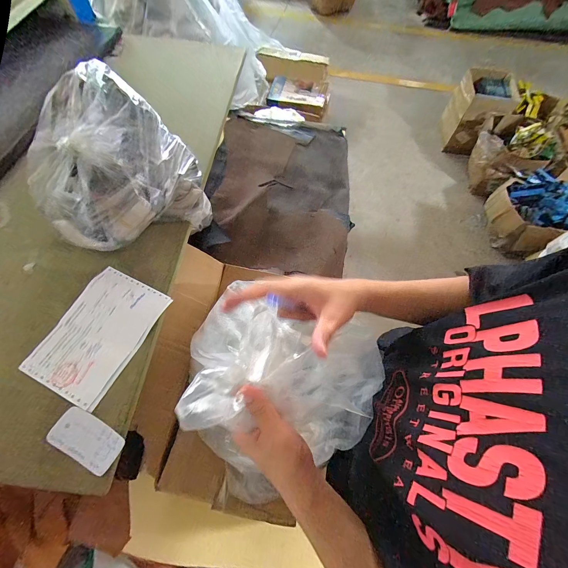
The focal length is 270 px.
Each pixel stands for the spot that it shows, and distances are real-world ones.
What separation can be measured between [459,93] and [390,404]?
225.5 cm

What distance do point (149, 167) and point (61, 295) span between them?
0.962ft

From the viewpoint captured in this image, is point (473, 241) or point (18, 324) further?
point (473, 241)

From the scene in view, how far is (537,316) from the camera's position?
233 mm

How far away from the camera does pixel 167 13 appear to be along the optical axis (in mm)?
1164

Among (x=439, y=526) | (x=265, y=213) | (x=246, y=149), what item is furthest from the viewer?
(x=246, y=149)

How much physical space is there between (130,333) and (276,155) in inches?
42.14

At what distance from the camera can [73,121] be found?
43.6 cm

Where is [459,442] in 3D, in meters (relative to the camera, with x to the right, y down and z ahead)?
(0.144, 0.130, 0.225)

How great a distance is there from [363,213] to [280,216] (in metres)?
1.180

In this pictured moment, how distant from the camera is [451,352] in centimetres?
28.9

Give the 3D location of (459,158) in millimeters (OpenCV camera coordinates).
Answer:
(1358, -970, 2119)

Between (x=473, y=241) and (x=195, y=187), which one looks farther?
(x=473, y=241)

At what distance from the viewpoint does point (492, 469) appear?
0.192 metres

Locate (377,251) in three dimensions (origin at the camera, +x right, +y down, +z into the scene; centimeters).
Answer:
(63.9, -22.3, 188.0)

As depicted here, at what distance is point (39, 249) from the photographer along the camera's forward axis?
54.2cm

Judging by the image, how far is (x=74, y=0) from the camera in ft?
3.083

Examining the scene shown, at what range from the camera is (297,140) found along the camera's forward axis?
4.104 feet

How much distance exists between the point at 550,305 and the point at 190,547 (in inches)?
32.18

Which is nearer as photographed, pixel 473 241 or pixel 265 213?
pixel 265 213

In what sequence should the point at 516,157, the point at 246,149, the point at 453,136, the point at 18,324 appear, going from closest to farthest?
the point at 18,324 < the point at 246,149 < the point at 516,157 < the point at 453,136

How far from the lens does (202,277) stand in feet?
2.251

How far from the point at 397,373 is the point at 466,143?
92.01 inches
